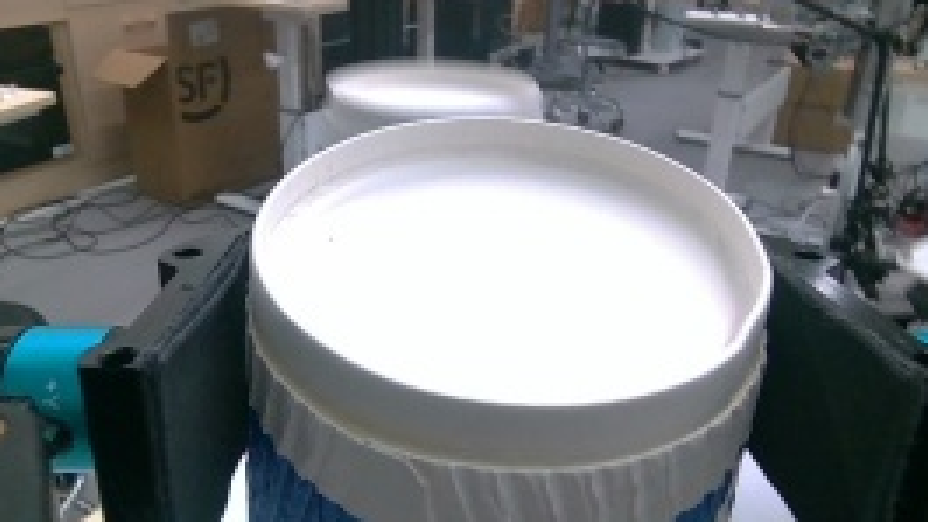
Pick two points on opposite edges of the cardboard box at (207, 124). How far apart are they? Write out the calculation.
Physical size ≈ 61.1 cm
Edges: (177, 11), (224, 187)
Size in the image = √((224 - 177)² + (187 - 11)²) = 182 px
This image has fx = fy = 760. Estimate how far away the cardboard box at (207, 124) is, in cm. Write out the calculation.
Distance from the camera = focal length × physical size / size in the image = 760 × 61.1 / 182 = 255.1 cm
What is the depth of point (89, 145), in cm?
274.0
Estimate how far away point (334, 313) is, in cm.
8.2
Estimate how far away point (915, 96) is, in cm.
426.9
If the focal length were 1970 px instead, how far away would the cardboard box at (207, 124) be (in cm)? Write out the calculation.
Distance from the camera = focal length × physical size / size in the image = 1970 × 61.1 / 182 = 661.4 cm
